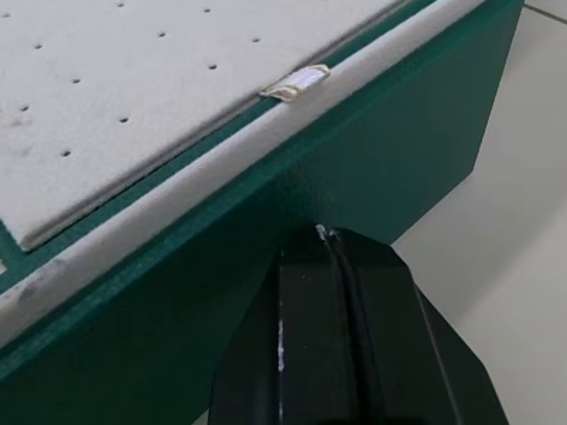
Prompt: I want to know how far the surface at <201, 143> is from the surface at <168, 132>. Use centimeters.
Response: About 0.6 cm

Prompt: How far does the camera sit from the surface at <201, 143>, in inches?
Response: About 3.2 in

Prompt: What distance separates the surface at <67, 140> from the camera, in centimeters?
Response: About 8.8 cm

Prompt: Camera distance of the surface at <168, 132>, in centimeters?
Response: About 8.4 cm

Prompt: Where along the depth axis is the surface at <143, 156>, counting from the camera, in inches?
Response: About 3.2 in

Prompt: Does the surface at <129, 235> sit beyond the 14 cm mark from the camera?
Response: No

